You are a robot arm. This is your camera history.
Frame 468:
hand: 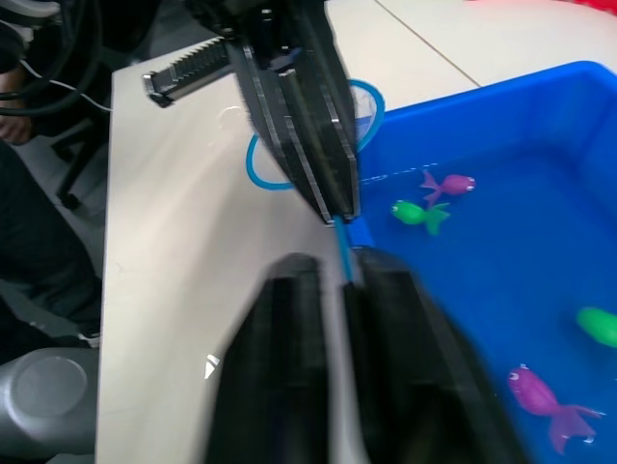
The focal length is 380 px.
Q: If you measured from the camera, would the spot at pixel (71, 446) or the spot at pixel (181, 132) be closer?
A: Should be the spot at pixel (71, 446).
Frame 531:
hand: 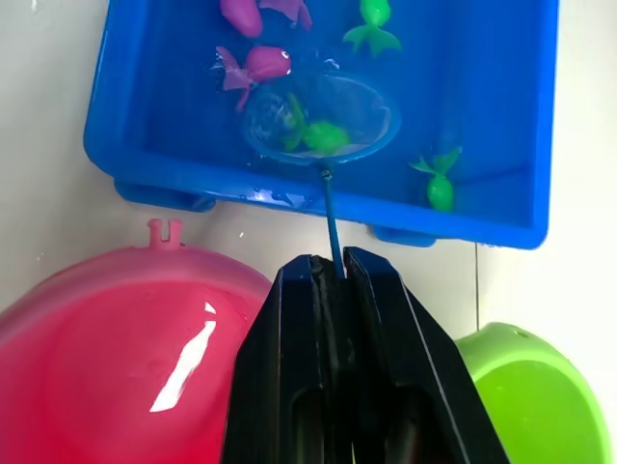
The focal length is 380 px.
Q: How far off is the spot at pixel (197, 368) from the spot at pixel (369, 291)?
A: Around 6.0 inches, point to point.
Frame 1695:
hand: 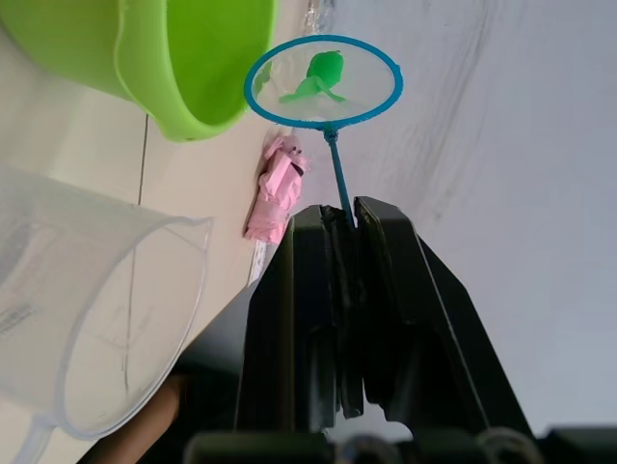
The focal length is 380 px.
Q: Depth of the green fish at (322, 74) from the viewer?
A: Its depth is about 7.8 inches.
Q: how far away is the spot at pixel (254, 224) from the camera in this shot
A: It's about 24.4 inches away.
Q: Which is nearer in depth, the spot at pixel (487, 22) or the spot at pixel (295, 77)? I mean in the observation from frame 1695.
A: the spot at pixel (295, 77)
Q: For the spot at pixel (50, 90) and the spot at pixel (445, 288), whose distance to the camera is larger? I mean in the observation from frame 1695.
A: The spot at pixel (50, 90), it's more distant.
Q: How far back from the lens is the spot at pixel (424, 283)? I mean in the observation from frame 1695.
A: Roughly 2.5 inches from the viewpoint.
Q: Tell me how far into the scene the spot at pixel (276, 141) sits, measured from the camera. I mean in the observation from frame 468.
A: Looks like 4.4 inches.
